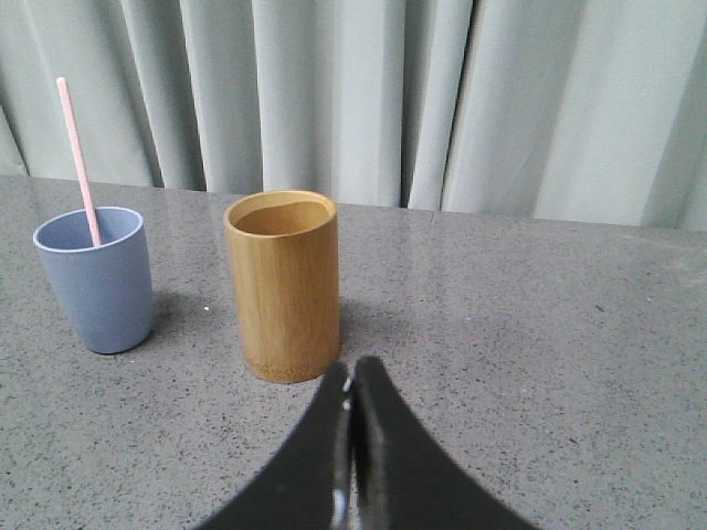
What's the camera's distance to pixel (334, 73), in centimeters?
66.7
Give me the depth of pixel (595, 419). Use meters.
0.387
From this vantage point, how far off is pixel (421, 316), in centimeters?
49.7
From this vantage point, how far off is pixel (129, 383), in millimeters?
421
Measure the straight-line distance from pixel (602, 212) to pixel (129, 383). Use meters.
0.560
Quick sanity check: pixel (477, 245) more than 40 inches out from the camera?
no
